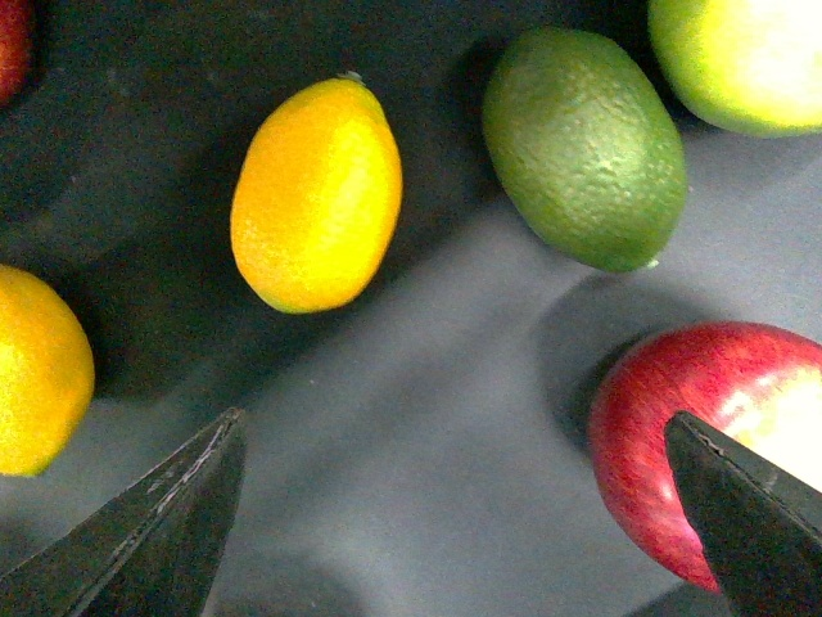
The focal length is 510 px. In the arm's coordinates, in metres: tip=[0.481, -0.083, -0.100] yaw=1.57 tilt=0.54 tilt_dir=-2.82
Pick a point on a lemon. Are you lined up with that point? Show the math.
Lemon: pixel (317, 193)
Going straight down, the gripper lands at: (481, 365)
Gap right in the image ≈ -0.049 m
Gap up in the image ≈ 0.060 m
Image right, in the arm's axes = (cos(yaw), sin(yaw)) = (cos(1.57), sin(1.57)) = (0.001, 1.000)
Image up, in the arm's axes = (-sin(yaw), cos(yaw)) = (-1.000, 0.001)
Move = gap right × image right + gap up × image up = -0.049 × (0.001, 1.000) + 0.060 × (-1.000, 0.001) = (-0.060, -0.049) m
Target = tip + move = (0.481, -0.083) + (-0.060, -0.049) = (0.421, -0.132) m
Distance to move = √((-0.060)² + (-0.049)²) = 0.077 m
Lined up (within 0.02 m)? 0.077 ≥ 0.02, so no
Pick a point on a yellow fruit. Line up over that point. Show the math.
Yellow fruit: pixel (39, 373)
Going straight down, the gripper lands at: (481, 365)
Gap right in the image ≈ -0.166 m
Gap up in the image ≈ -0.004 m
Image right, in the arm's axes = (cos(yaw), sin(yaw)) = (cos(1.57), sin(1.57)) = (0.001, 1.000)
Image up, in the arm's axes = (-sin(yaw), cos(yaw)) = (-1.000, 0.001)
Move = gap right × image right + gap up × image up = -0.166 × (0.001, 1.000) + (-0.004) × (-1.000, 0.001) = (0.004, -0.166) m
Target = tip + move = (0.481, -0.083) + (0.004, -0.166) = (0.485, -0.249) m
Distance to move = √(0.004² + (-0.166)²) = 0.166 m
Lined up to begin with (within 0.02 m)? 0.166 ≥ 0.02, so no
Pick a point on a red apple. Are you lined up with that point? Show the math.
Red apple: pixel (645, 444)
Going straight down, the gripper lands at: (481, 365)
Gap right in the image ≈ 0.053 m
Gap up in the image ≈ -0.018 m
Image right, in the arm's axes = (cos(yaw), sin(yaw)) = (cos(1.57), sin(1.57)) = (0.001, 1.000)
Image up, in the arm's axes = (-sin(yaw), cos(yaw)) = (-1.000, 0.001)
Move = gap right × image right + gap up × image up = 0.053 × (0.001, 1.000) + (-0.018) × (-1.000, 0.001) = (0.018, 0.053) m
Target = tip + move = (0.481, -0.083) + (0.018, 0.053) = (0.499, -0.030) m
Distance to move = √(0.018² + 0.053²) = 0.056 m
Lined up (within 0.02 m)? 0.056 ≥ 0.02, so no
